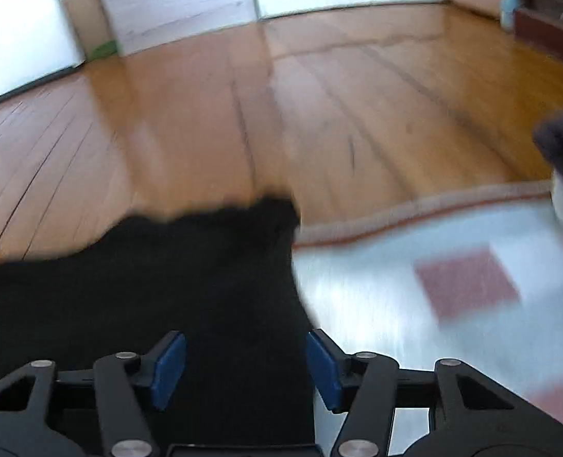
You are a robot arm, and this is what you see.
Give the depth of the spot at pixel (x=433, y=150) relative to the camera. 0.384 meters
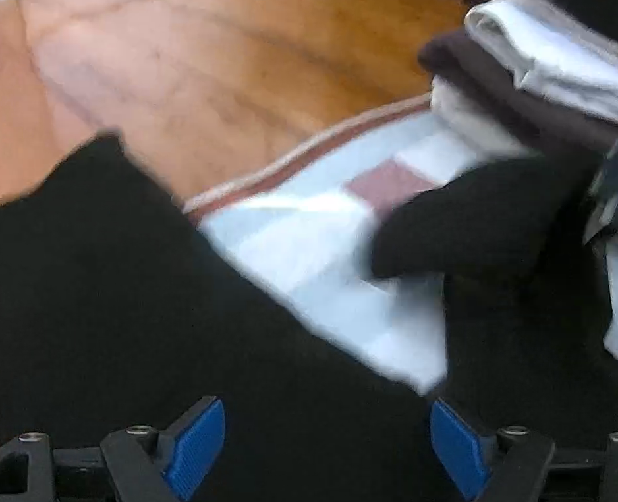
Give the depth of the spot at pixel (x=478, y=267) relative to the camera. 0.249 meters
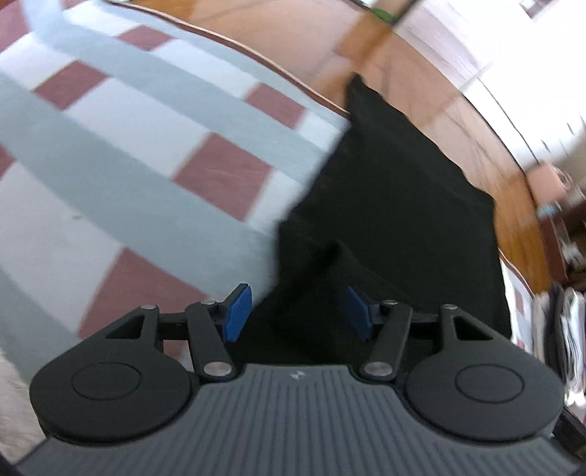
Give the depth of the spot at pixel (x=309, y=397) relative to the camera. 0.056 meters
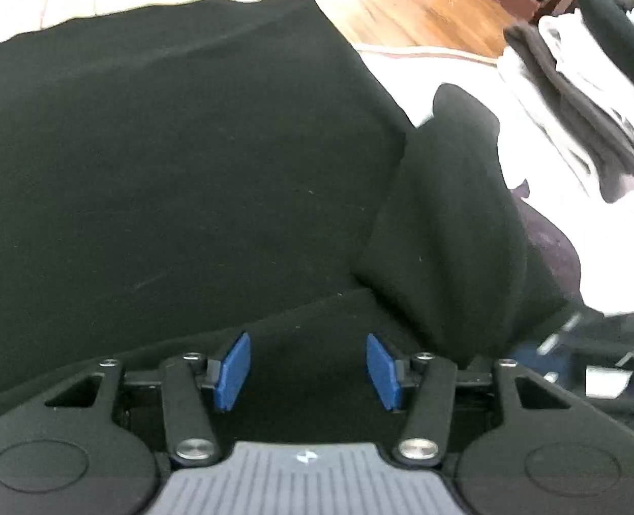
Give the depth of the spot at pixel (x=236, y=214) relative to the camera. 0.227 meters
